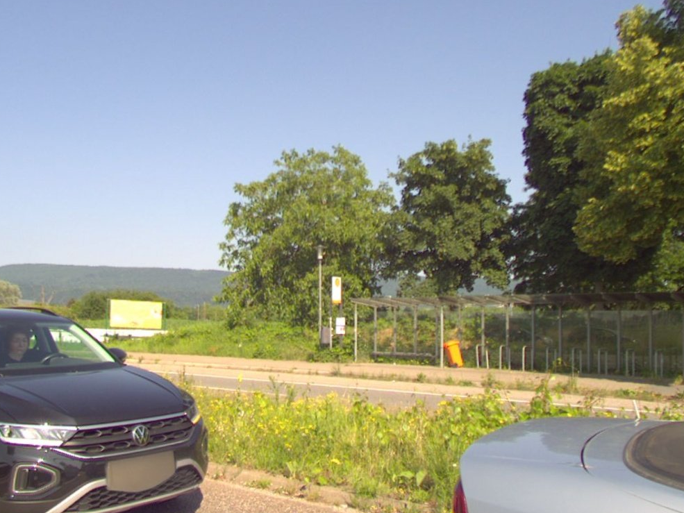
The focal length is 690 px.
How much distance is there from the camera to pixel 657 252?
29.8m

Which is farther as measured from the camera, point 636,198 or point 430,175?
point 430,175

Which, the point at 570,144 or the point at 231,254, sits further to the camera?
the point at 231,254

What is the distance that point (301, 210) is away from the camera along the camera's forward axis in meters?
34.1

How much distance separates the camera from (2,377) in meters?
4.74

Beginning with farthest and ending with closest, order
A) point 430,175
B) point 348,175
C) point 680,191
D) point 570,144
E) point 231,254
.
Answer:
point 231,254, point 348,175, point 430,175, point 570,144, point 680,191

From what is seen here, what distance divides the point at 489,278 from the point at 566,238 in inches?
156

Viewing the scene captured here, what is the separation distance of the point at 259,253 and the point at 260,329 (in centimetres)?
361

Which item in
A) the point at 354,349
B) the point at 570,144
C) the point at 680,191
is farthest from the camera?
the point at 570,144

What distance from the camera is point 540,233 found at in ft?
121

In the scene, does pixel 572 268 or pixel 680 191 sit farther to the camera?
pixel 572 268

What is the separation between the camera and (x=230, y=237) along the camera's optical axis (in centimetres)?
3746

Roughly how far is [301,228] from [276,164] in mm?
4930

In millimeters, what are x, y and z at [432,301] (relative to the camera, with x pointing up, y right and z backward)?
(-1706, 3447, -27184)

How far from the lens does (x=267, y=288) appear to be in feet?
112

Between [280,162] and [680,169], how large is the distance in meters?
21.3

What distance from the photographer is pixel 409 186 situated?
1381 inches

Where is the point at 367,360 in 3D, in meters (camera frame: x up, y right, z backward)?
(-4.17, 1.03, -28.52)

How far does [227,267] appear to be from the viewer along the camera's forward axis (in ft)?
124

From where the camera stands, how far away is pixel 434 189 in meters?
32.3

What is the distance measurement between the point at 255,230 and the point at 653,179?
20.4 metres

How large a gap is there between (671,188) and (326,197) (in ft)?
55.9

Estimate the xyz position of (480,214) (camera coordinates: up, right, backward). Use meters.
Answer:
(1.84, 6.26, -32.82)
